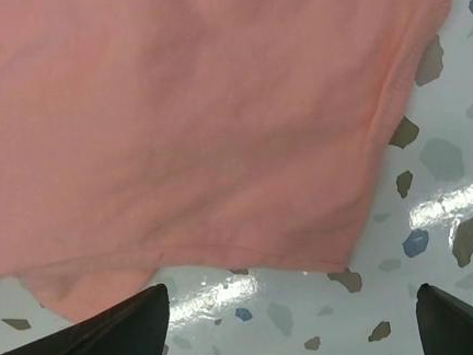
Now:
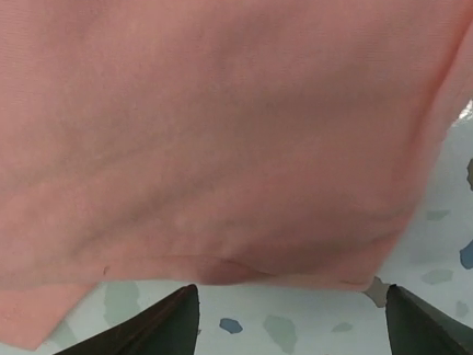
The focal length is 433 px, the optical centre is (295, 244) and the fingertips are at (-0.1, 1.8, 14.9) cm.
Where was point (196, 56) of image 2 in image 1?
[224, 108]
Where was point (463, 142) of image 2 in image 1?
[390, 165]
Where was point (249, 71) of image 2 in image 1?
[255, 117]
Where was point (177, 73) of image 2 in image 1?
[213, 119]
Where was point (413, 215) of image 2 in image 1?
[365, 218]
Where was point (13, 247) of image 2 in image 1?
[106, 234]
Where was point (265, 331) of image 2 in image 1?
[269, 317]
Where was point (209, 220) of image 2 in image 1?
[232, 218]
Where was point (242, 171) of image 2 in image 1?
[252, 184]
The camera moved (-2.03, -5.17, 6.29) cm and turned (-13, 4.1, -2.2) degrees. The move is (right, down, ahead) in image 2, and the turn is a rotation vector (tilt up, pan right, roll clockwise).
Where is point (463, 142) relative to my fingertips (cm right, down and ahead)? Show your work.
Match in image 1: (390, 165)
Lens distortion: small
Corrected for the turn = (390, 165) rotated by (13, -4.1, 2.2) degrees = (368, 63)
Shift in x = 368 - 463 = -95 px
Pixels from centre = 368 - 295 = 73 px
Depth = (focal length * move right - pixels from centre * move ahead) / shift = (433 * (-2.03) - 73 * 6.29) / (-95) = (-878.99 - 459.17) / (-95) = -1338.16 / (-95) = 14.1 cm
Right of the camera = (x - centre x) * depth / focal length = (463 - 295) * 14.1 / 433 = 5.5 cm
Down from the camera = (y - centre y) * depth / focal length = (142 - 244) * 14.1 / 433 = -3.3 cm
Offset = (right, down, depth) - fingertips = (5.5, -3.3, 14.1) - (-0.1, 1.8, 14.9) = (5.6, -5.1, -0.8) cm
Is that point where the fingertips would close? no
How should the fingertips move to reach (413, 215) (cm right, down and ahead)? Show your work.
Match in image 1: (365, 218)
Lens distortion: small
Corrected for the turn = (365, 218) rotated by (13, -4.1, 2.2) degrees = (338, 119)
Shift in y = 119 - 215 = -96 px
Pixels from centre = 119 - 244 = -125 px
Depth = (focal length * move down - pixels from centre * move ahead) / shift = (433 * (-5.17) - (-125) * 6.29) / (-96) = (-2238.61 - (-786.25)) / (-96) = -1452.36 / (-96) = 15.1 cm
Right of the camera = (x - centre x) * depth / focal length = (413 - 295) * 15.1 / 433 = 4.1 cm
Down from the camera = (y - centre y) * depth / focal length = (215 - 244) * 15.1 / 433 = -1.0 cm
Offset = (right, down, depth) - fingertips = (4.1, -1.0, 15.1) - (-0.1, 1.8, 14.9) = (4.2, -2.8, 0.2) cm
Is that point where the fingertips would close? no
